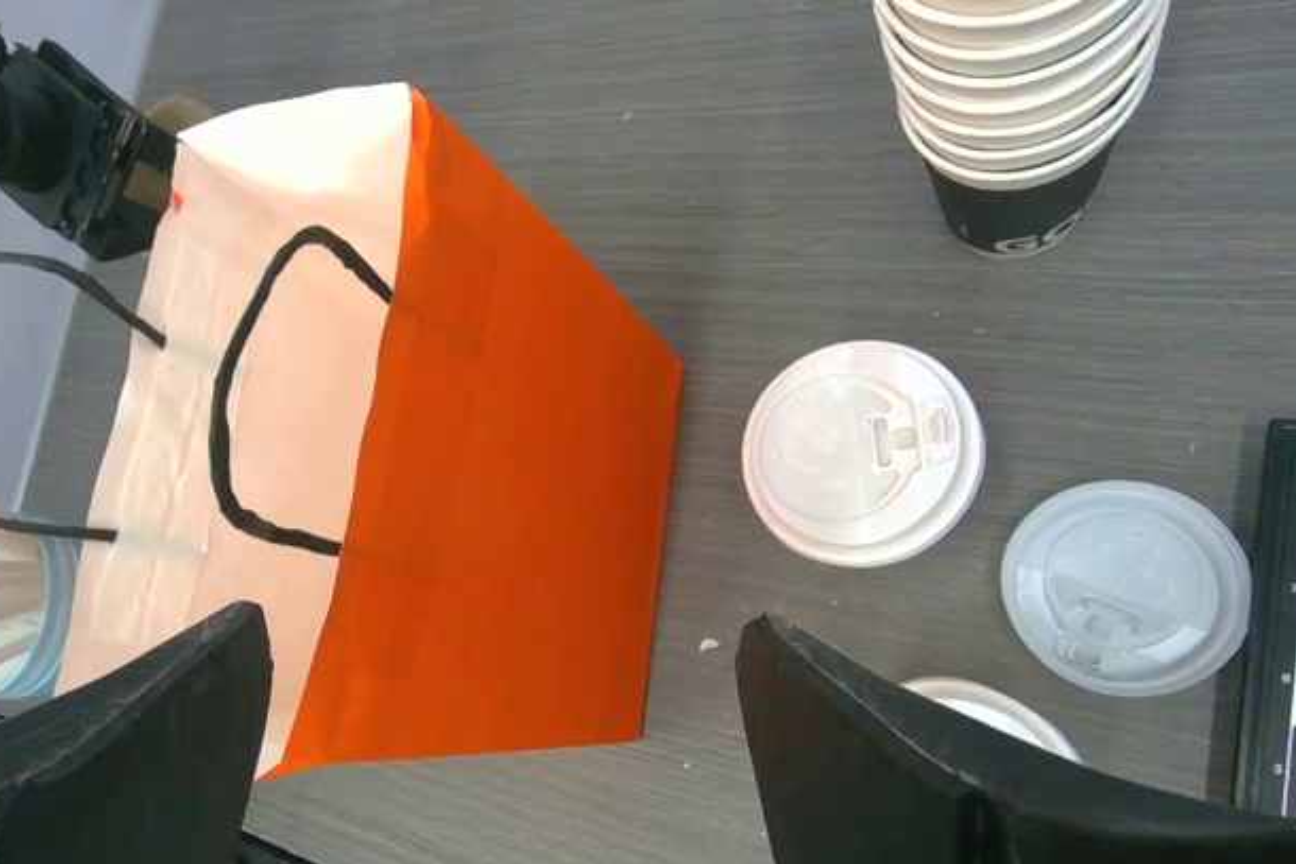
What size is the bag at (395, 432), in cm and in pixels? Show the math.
Actual size ~ 20.3 cm
Endpoints: (341, 760), (448, 119)
Size in the image = sqrt((448 - 341)**2 + (760 - 119)**2) = 650 px
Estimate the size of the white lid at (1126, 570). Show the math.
Actual size ~ 9.2 cm
Endpoints: (1126, 482), (1126, 695)
Size in the image = 695 - 482 = 213 px
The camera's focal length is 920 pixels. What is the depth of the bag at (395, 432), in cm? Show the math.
Distance = focal length * actual size / size in the image = 920 * 20.3 / 650 = 28.7 cm
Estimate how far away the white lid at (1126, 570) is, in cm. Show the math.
Distance = focal length * actual size / size in the image = 920 * 9.2 / 213 = 39.7 cm
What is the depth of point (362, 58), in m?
0.67
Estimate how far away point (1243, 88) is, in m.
0.41
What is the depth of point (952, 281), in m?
0.46
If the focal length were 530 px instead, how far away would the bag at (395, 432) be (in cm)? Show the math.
Distance = focal length * actual size / size in the image = 530 * 20.3 / 650 = 16.6 cm
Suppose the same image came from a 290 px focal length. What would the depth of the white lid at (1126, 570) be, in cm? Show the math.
Distance = focal length * actual size / size in the image = 290 * 9.2 / 213 = 12.5 cm
